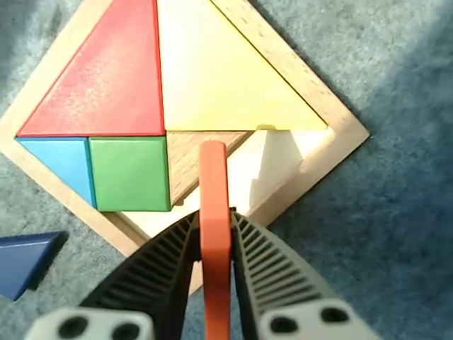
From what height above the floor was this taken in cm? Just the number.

14.3

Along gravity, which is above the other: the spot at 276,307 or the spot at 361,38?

spot at 276,307

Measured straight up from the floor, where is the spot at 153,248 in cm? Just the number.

5.4

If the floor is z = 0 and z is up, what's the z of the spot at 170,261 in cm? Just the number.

5.8

